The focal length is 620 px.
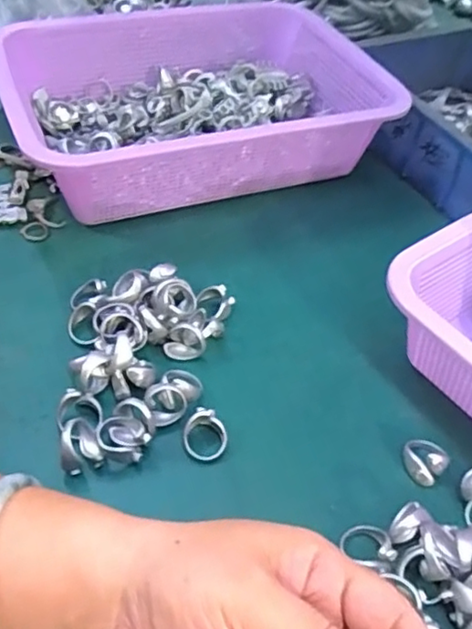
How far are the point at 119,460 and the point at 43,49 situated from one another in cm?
37.5

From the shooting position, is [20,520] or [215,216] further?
[215,216]

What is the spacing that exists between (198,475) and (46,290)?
0.165 m

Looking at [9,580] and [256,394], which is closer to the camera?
[9,580]

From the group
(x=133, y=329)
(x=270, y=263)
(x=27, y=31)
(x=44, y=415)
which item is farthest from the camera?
(x=27, y=31)

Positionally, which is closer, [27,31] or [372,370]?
[372,370]

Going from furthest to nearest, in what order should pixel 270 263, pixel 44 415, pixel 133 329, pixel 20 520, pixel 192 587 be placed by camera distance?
pixel 270 263, pixel 133 329, pixel 44 415, pixel 20 520, pixel 192 587

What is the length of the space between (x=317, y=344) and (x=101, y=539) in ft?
0.695

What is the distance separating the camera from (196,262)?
44.6 centimetres

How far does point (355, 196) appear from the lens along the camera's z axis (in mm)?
526

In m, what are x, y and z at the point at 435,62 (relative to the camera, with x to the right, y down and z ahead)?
(0.202, -0.257, 0.616)

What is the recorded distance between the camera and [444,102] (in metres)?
0.603

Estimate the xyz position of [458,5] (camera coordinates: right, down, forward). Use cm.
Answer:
(29.7, -41.3, 80.5)

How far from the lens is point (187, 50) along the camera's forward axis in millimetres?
586

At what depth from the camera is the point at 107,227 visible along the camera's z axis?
0.466 metres

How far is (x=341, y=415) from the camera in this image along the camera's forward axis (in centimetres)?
37.1

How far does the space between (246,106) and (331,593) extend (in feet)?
1.306

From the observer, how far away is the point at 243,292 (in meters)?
0.434

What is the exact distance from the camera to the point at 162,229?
18.45 inches

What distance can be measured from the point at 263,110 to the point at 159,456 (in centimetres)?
30.5

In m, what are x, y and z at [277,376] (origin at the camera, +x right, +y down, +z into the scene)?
(0.026, 0.038, 0.388)

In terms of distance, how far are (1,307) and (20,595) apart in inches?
8.29

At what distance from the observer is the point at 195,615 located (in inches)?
8.26
